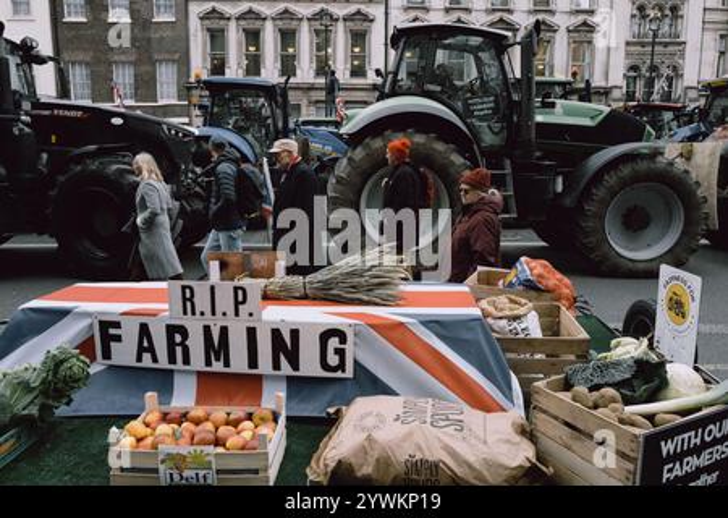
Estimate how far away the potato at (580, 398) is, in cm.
261.1
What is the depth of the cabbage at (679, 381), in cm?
282.0
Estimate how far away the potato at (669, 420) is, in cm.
245.9
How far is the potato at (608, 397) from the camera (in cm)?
260.4
